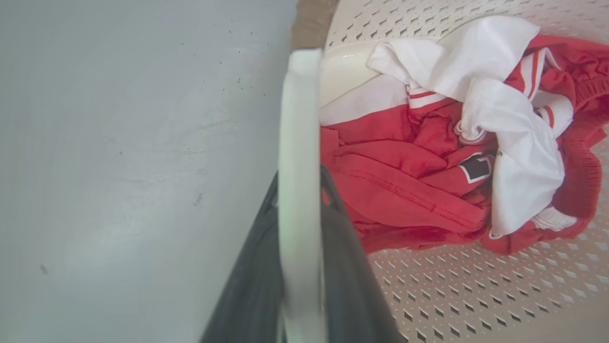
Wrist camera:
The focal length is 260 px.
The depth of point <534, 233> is 0.220 meters.
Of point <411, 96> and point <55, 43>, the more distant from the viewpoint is point <55, 43>.
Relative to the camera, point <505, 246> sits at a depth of 0.225 meters.
